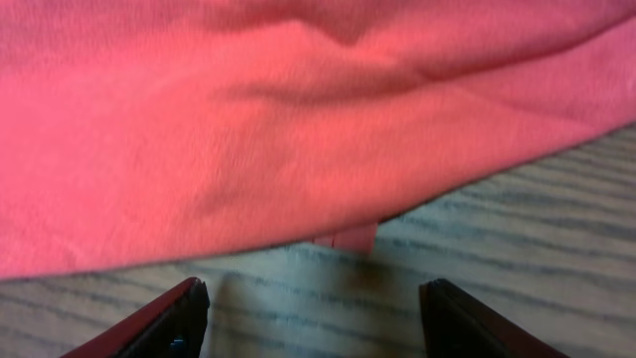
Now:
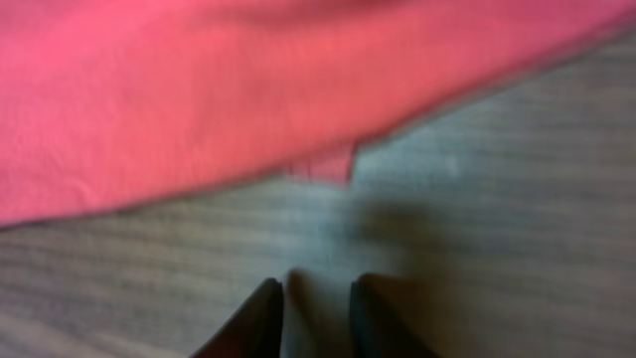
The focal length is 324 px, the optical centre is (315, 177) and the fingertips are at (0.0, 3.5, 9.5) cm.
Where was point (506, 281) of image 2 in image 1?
out of view
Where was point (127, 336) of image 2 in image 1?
out of view
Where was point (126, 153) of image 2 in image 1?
[128, 218]
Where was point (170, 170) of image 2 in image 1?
[175, 237]
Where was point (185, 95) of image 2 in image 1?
[200, 164]
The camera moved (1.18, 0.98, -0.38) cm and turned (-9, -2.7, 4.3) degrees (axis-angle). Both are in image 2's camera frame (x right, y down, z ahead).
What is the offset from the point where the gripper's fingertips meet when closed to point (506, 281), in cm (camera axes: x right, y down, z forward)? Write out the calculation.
Same point in image 1: out of view, so can't triangulate
Depth by eye ~ 9.2 cm
Right of the camera = (x - centre x) * depth / focal length = (506 - 315) * 9.2 / 324 = 5.4 cm
Down from the camera = (y - centre y) * depth / focal length = (281 - 177) * 9.2 / 324 = 3.0 cm
Offset = (right, down, depth) - fingertips = (5.4, 3.0, 9.2) - (0.0, 3.5, 9.5) = (5.4, -0.5, -0.3) cm
Between the fingers? no
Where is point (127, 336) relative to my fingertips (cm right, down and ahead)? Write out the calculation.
Same point in image 1: out of view, so can't triangulate
Depth by eye ~ 11.4 cm
Right of the camera = (x - centre x) * depth / focal length = (127 - 315) * 11.4 / 324 = -6.6 cm
Down from the camera = (y - centre y) * depth / focal length = (336 - 177) * 11.4 / 324 = 5.6 cm
Offset = (right, down, depth) - fingertips = (-6.6, 5.6, 11.4) - (0.0, 3.5, 9.5) = (-6.6, 2.1, 1.9) cm
Between the fingers? no
